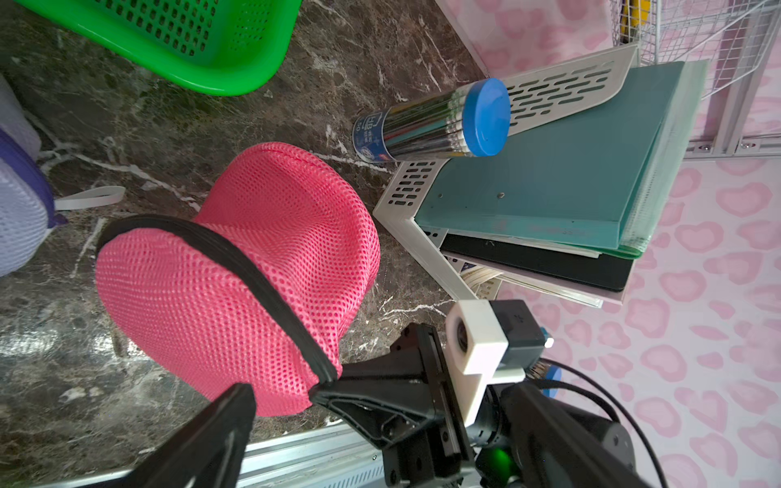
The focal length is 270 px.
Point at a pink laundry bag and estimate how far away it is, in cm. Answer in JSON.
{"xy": [234, 292], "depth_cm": 13.7}
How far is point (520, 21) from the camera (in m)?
0.496
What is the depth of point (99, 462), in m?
0.275
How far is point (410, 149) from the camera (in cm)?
33.2
